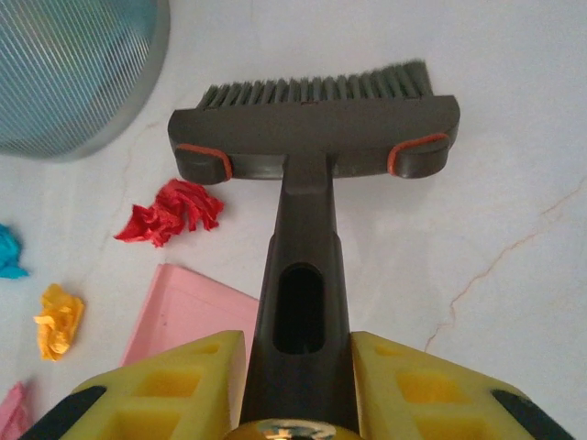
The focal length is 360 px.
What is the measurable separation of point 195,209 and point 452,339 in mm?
186

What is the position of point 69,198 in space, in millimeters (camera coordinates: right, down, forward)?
(-191, -19, 307)

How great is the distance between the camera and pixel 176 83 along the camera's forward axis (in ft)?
0.93

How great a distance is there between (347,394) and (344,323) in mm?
18

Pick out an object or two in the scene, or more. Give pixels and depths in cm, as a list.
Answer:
- orange scrap (58,321): 28.0 cm
- red scrap (170,214): 24.8 cm
- dark brush (312,128): 16.4 cm

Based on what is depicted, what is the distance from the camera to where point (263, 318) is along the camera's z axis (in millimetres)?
90

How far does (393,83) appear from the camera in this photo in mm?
193

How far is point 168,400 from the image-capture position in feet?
0.20

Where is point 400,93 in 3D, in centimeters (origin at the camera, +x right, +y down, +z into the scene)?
(5.6, -6.5, 18.4)

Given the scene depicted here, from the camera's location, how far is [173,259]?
0.27m

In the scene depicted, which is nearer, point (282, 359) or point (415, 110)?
point (282, 359)

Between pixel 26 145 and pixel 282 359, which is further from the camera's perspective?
pixel 26 145

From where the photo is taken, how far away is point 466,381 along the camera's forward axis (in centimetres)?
6.6

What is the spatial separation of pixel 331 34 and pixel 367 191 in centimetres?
11.4

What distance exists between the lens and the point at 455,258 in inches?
8.57

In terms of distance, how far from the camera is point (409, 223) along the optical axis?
0.744 feet

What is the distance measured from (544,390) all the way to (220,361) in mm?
211
